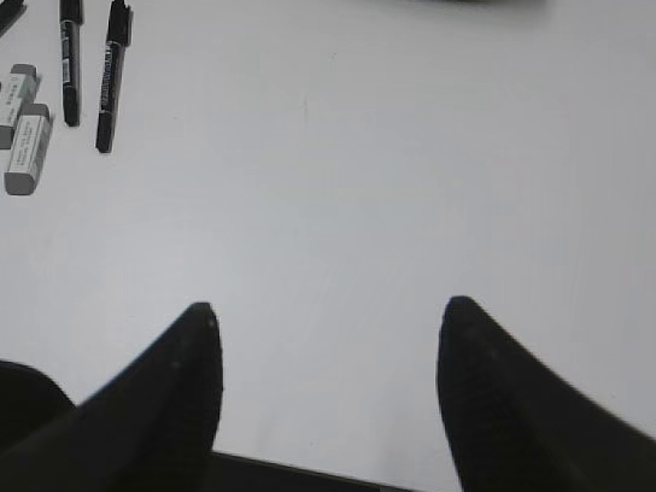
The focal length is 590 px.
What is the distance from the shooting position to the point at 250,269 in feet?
1.176

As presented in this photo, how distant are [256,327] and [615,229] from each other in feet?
0.800

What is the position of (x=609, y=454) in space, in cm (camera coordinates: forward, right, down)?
(7.0, 3.3, 2.4)

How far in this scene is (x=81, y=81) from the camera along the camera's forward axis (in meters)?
0.415

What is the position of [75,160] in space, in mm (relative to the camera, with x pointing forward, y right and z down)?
(384, -162, -55)

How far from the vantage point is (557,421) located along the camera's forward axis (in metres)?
0.077

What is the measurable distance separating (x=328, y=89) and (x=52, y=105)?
18.9 centimetres

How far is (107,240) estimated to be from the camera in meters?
0.360

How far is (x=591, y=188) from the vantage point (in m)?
0.405

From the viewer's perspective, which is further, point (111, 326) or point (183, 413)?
point (111, 326)

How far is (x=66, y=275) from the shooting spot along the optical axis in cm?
34.9

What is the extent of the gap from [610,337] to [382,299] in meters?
0.138

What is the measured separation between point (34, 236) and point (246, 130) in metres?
0.147

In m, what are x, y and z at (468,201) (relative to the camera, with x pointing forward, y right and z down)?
(0.392, 0.094, -0.029)

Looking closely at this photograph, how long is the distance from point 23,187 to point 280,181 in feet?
0.513

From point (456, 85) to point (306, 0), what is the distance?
0.458 ft

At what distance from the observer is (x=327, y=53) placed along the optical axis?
445 millimetres

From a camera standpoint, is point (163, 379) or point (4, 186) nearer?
point (163, 379)

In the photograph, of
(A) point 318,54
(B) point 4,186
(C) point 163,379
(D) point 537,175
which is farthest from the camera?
(A) point 318,54

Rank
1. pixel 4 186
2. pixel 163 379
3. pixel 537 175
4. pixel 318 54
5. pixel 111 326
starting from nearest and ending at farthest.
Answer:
pixel 163 379, pixel 111 326, pixel 4 186, pixel 537 175, pixel 318 54

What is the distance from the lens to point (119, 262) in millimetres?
355

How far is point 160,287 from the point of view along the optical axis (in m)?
0.349

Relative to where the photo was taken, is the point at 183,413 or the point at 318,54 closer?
the point at 183,413
